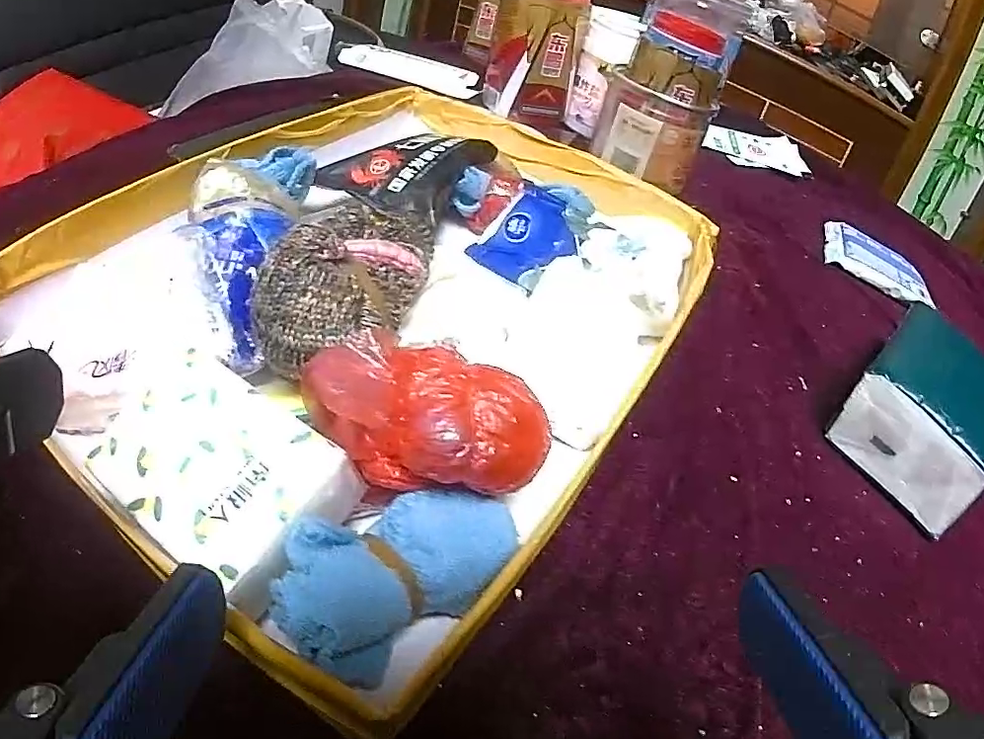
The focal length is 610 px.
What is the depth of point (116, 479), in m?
0.153
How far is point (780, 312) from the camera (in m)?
0.355
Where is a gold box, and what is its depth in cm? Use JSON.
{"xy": [114, 216], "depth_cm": 23.5}
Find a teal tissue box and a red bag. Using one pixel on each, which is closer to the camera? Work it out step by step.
Teal tissue box: at (920, 422), depth ≈ 23.4 cm
Red bag: at (421, 417), depth ≈ 15.6 cm
Compare the depths: 15.6 < 23.4
Closer: red bag
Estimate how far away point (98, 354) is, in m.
0.185
